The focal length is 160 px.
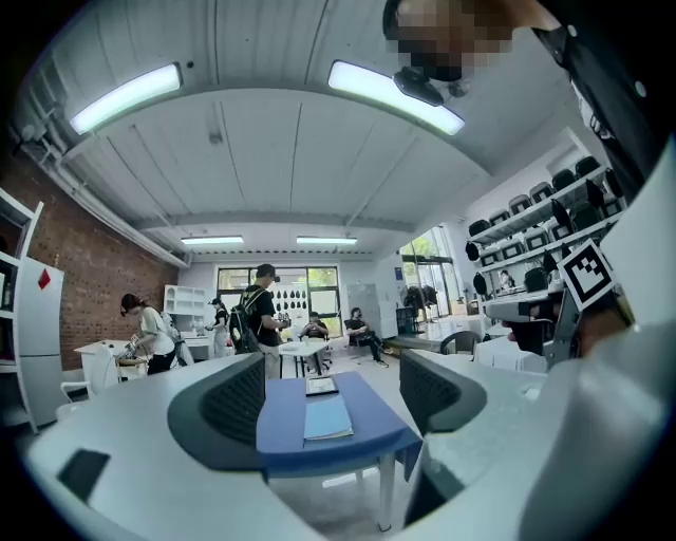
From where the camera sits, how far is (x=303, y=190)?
7.294ft

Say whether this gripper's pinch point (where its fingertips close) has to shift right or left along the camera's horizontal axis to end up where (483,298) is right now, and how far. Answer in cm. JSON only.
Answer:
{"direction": "right", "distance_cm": 201.0}

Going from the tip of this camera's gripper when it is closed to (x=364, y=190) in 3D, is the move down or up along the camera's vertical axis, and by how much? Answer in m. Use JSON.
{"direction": "up", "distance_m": 1.340}

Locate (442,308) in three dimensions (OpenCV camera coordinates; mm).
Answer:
(4469, 1577, 5976)

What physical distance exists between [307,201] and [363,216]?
119.5cm

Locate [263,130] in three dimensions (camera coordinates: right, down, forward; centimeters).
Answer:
(-75.8, -145.5, 123.9)

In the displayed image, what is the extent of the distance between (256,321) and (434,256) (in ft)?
24.514

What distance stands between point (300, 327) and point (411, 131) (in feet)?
14.134

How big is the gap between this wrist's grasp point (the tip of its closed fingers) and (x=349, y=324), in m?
3.768

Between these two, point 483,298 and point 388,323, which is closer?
point 483,298

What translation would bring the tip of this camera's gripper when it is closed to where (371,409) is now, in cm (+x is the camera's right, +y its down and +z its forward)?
(13.0, 50.3, 40.3)

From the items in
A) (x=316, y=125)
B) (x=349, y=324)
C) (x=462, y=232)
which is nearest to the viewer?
(x=316, y=125)

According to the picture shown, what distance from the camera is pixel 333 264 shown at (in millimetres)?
5108

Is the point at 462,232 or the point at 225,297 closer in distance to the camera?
the point at 225,297

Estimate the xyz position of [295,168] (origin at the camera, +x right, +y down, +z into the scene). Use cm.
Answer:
(-53.7, -132.3, 181.2)

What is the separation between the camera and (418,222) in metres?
3.426

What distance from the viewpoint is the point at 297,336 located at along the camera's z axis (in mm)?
3829

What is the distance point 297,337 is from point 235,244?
2.840 m

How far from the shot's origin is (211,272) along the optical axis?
12.645ft

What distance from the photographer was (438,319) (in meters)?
5.625

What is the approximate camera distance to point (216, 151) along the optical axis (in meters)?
1.301

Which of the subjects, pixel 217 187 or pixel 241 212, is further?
pixel 241 212

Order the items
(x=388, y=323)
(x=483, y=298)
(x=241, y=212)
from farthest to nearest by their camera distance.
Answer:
(x=388, y=323) → (x=241, y=212) → (x=483, y=298)

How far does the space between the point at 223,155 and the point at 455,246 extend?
899.7 centimetres

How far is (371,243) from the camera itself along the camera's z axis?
4.511 meters

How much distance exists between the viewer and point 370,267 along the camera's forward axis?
5323 millimetres

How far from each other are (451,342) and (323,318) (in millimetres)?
3499
